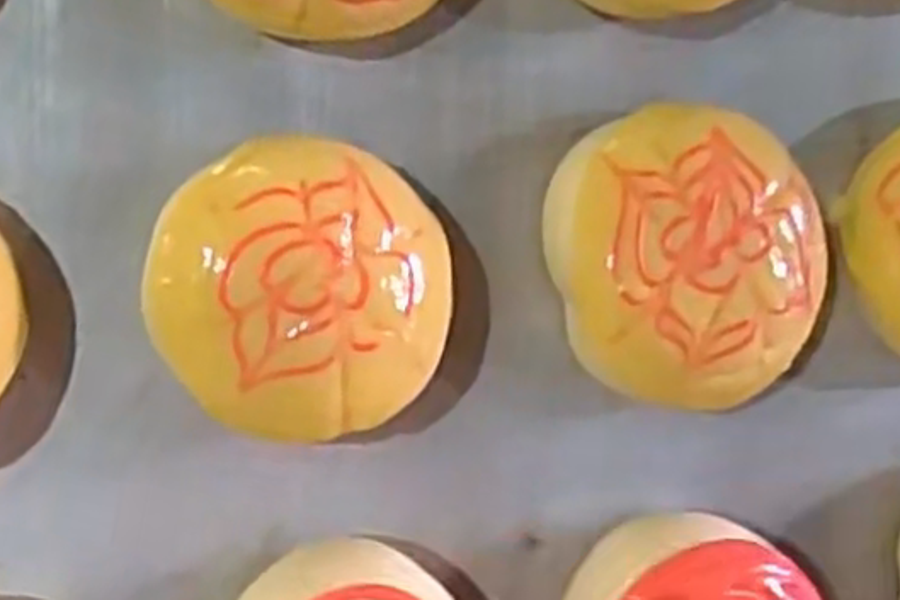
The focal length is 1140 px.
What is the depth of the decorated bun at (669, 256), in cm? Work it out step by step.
Edges: (684, 103), (684, 408)
Actual span: about 10.3 cm
Span in the image = 408 - 103 = 305 px
Depth = focal length * actual span / span in the image = 1140 * 10.3 / 305 = 38.5 cm
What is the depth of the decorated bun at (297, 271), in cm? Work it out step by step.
Edges: (141, 289), (453, 289)
Actual span: about 10.0 cm
Span in the image = 453 - 141 = 312 px
Depth = focal length * actual span / span in the image = 1140 * 10.0 / 312 = 36.5 cm
